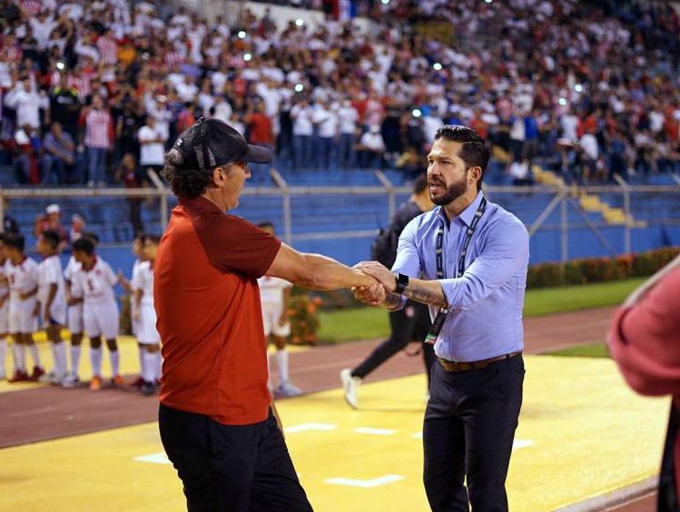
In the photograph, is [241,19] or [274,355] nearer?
[274,355]

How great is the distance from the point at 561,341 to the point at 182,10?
12622 millimetres

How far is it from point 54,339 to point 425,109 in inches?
612

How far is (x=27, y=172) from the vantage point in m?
18.6

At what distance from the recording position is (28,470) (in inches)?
324

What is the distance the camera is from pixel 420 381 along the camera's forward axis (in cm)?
1220

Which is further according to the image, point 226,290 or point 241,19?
point 241,19

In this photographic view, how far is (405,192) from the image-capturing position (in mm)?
22278

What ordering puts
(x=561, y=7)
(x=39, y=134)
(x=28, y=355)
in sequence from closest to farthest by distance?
(x=28, y=355), (x=39, y=134), (x=561, y=7)

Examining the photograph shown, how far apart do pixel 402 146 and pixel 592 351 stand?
1251 cm

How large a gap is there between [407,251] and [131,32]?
58.6ft

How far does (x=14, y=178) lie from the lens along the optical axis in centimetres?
1881

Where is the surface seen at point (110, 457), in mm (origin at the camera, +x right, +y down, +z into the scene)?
(-1781, 1566, 8630)

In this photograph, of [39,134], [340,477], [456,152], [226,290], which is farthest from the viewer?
[39,134]

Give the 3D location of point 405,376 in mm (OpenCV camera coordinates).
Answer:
(743, 1367, 12639)

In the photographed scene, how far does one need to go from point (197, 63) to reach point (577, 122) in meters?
12.6

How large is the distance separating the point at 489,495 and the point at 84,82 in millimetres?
16086

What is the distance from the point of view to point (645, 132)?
3363 cm

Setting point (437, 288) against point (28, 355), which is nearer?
point (437, 288)

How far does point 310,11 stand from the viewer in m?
30.3

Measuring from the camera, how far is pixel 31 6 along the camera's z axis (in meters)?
20.6

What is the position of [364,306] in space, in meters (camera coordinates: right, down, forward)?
(0.46, 0.95, 21.05)

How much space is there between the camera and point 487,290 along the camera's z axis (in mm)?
4916
